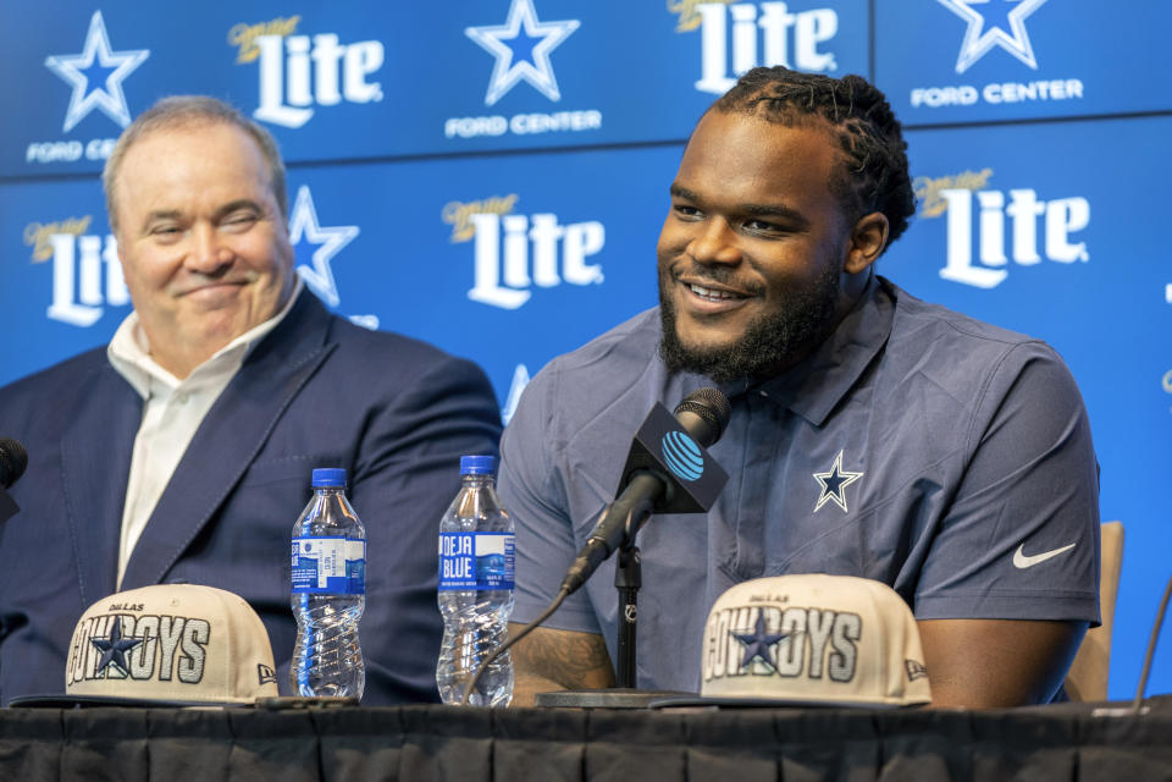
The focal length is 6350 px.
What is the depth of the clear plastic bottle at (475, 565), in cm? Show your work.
Edge pixels: (478, 455), (473, 704)
Actual size across the line of sight ≈ 23.1 cm
Size in pixels = sqrt((478 - 473)^2 + (704 - 455)^2) = 249 px
Depth = focal length * actual size / size in pixels = 6350 * 23.1 / 249 = 589.1 cm
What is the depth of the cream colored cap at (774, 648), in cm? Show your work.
Edge pixels: (652, 704), (929, 703)
Actual size across the line of sight ≈ 22.7 cm
Size in pixels = sqrt((929 - 652)^2 + (704 - 703)^2) = 277 px
Depth = focal length * actual size / size in pixels = 6350 * 22.7 / 277 = 520.4 cm
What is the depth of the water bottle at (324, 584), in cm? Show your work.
Edge pixels: (328, 467), (328, 697)
Actual size across the line of sight ≈ 21.7 cm
Size in pixels = 697 - 467 = 230 px
Depth = focal length * actual size / size in pixels = 6350 * 21.7 / 230 = 599.1 cm
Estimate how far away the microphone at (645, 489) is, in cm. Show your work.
Edge pixels: (725, 395), (563, 591)
Actual size across the line of sight ≈ 21.7 cm
Size in pixels = sqrt((725 - 563)^2 + (591 - 395)^2) = 254 px
Depth = focal length * actual size / size in pixels = 6350 * 21.7 / 254 = 542.5 cm
